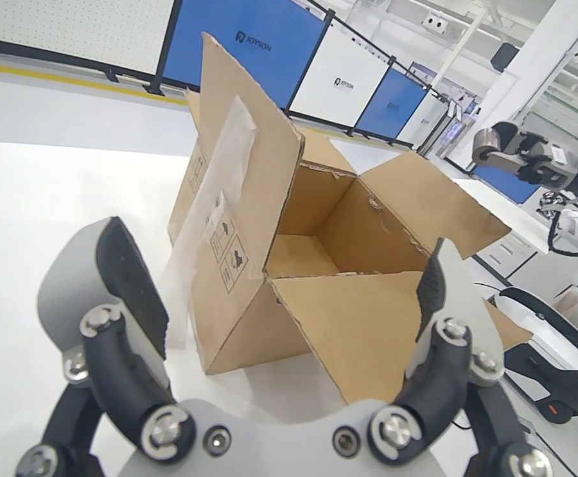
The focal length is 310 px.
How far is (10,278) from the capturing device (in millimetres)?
305

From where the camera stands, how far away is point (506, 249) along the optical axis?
267.9 cm

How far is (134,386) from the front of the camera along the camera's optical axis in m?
0.071

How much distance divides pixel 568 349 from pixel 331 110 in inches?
131.35

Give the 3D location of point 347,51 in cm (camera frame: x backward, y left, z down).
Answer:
(-332.5, -65.8, -209.8)

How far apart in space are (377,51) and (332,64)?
711 millimetres

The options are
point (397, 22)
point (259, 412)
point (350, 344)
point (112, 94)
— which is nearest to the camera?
point (350, 344)

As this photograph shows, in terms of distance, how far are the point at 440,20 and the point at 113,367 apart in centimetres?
689.8

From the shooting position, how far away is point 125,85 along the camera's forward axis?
222.8 centimetres

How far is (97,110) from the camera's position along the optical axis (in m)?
1.812

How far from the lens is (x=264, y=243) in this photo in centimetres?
23.2

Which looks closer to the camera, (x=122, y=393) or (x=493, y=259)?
(x=122, y=393)

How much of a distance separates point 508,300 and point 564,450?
0.795 meters

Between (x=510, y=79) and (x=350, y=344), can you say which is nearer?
(x=350, y=344)

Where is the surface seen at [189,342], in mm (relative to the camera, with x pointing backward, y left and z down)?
(-353, 115, 120)

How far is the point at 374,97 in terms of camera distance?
4.065 m

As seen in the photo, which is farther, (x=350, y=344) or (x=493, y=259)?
(x=493, y=259)

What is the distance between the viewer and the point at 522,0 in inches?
173.55

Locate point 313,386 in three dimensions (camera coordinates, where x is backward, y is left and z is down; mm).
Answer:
(-386, -31, 183)

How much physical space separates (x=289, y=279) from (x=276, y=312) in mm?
65

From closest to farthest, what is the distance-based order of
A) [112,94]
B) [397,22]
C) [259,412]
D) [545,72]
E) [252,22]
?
1. [259,412]
2. [112,94]
3. [252,22]
4. [545,72]
5. [397,22]

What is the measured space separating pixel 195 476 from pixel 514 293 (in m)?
2.212

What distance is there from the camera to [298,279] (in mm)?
254
